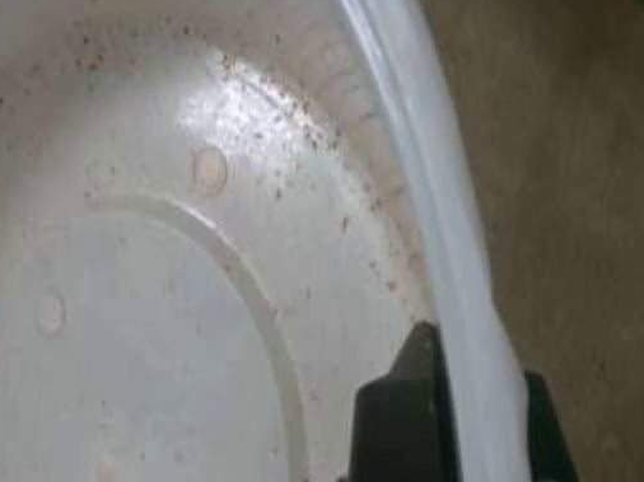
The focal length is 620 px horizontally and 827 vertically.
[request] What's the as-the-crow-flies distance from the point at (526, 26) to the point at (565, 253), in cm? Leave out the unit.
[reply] 20.0
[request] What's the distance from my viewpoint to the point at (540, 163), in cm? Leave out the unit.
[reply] 68.4
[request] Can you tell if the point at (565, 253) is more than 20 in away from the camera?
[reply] yes
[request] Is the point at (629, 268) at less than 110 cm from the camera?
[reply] yes
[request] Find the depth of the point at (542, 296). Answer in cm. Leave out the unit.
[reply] 67.7
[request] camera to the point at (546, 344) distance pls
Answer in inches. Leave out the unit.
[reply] 26.5
